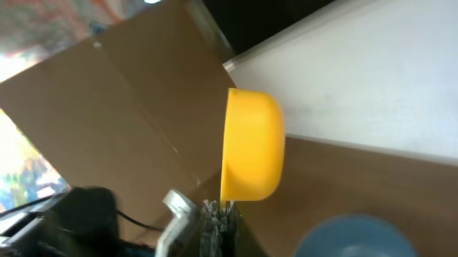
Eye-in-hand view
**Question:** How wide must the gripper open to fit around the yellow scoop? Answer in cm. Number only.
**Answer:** 2.6

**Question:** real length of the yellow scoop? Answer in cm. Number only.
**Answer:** 4.8

